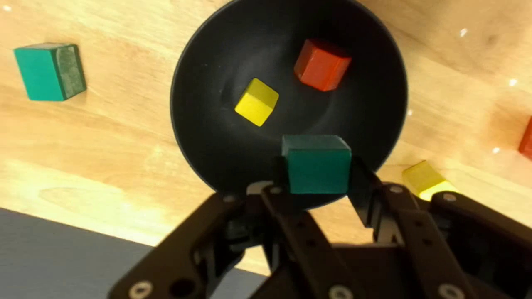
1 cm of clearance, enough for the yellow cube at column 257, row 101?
No.
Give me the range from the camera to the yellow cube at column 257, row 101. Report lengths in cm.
About 25.6 cm.
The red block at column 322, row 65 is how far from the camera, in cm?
The red block at column 322, row 65 sits about 22.8 cm away.
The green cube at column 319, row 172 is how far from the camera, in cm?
Maybe 15.7 cm.
